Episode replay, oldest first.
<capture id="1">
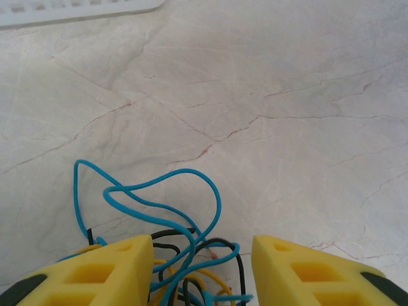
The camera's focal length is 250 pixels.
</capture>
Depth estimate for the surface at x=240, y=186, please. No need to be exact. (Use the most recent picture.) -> 143 mm, roughly.
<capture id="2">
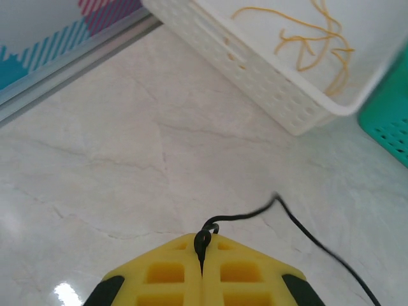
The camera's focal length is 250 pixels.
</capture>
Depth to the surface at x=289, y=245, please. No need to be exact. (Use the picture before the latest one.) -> It's about 81 mm away.
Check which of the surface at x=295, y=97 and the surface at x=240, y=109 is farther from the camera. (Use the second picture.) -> Farther: the surface at x=240, y=109
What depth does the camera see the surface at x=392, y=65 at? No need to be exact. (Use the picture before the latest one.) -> Maybe 201 mm.
